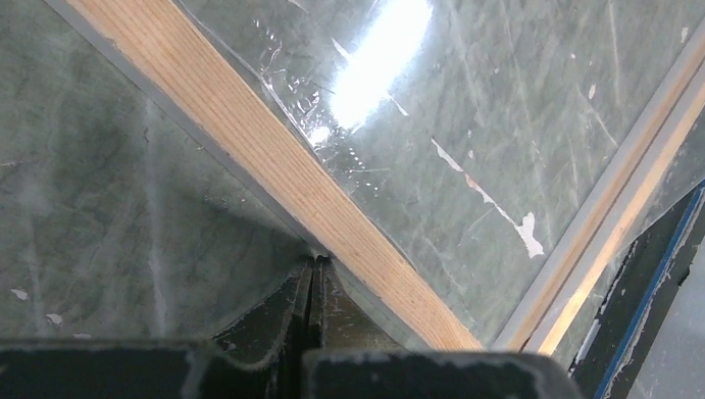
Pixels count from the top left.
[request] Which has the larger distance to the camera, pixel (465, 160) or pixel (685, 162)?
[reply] pixel (685, 162)
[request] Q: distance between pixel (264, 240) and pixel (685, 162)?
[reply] 327 mm
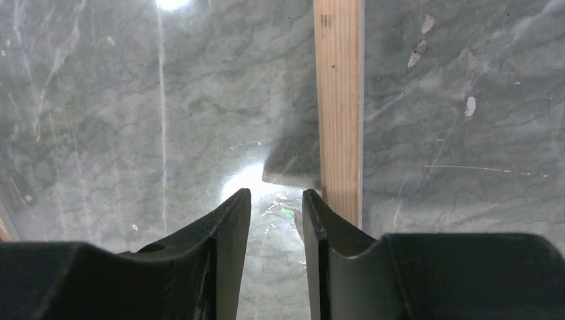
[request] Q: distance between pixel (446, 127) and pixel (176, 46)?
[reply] 139 mm
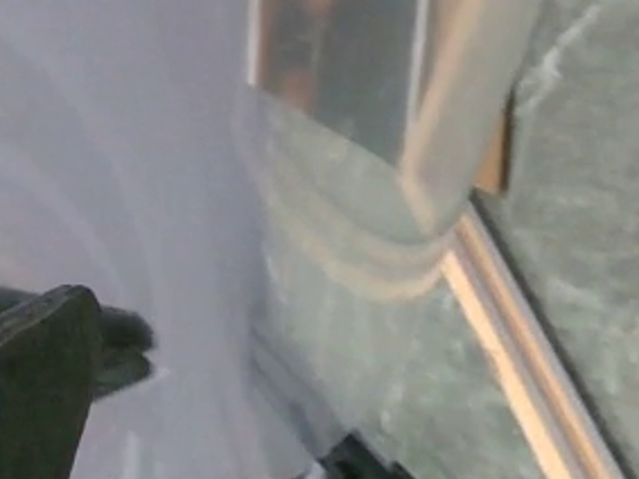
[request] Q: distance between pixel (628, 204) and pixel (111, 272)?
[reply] 513 mm
